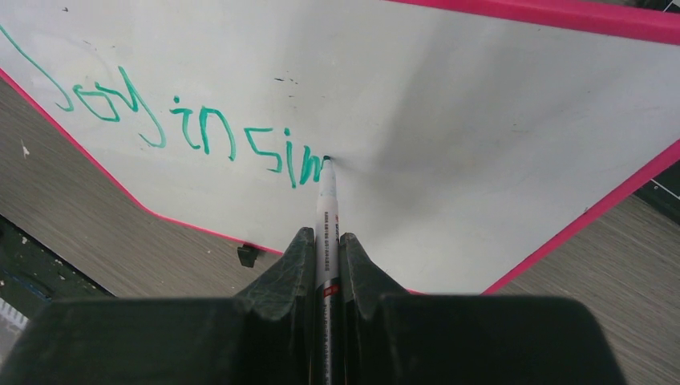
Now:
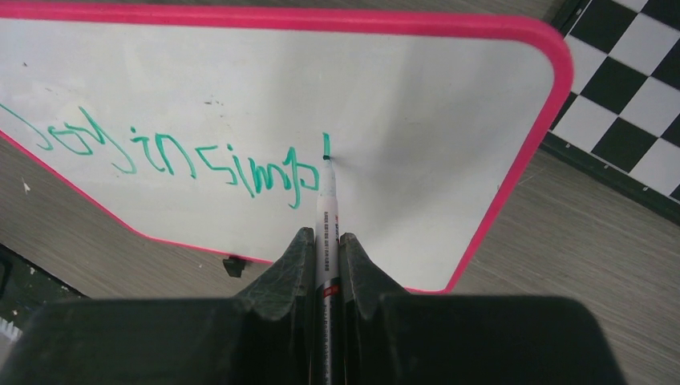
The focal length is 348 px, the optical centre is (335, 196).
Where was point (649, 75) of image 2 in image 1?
out of view
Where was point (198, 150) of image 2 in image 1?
[247, 130]
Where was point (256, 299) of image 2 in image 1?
on the gripper
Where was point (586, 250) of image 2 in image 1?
[619, 271]
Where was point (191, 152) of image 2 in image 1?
[238, 132]
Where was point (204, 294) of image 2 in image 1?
[211, 282]
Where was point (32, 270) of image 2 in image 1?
[24, 240]
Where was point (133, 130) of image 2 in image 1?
[176, 100]
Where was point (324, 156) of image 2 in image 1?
moved
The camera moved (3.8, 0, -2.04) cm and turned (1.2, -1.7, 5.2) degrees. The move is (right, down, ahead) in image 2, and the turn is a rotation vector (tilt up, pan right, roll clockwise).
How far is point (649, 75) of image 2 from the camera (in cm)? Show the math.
Same point in image 1: out of view, so can't triangulate
Depth: about 28.4 cm
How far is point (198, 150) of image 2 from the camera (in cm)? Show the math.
Same point in image 1: (247, 130)
Lens distortion: small
Without the rotation = (247, 130) rotated by (-1.2, 1.7, -5.2) degrees = (253, 146)
Disparity in x = 253 - 198 = 55 px
Pixels from centre = 253 - 335 = -82 px
Depth = (focal length * move right - pixels from centre * move ahead) / disparity = (348 * 3.8 - (-82) * (-2.04)) / 55 = (1322.4 - 167.28) / 55 = 1155.12 / 55 = 21.0 cm
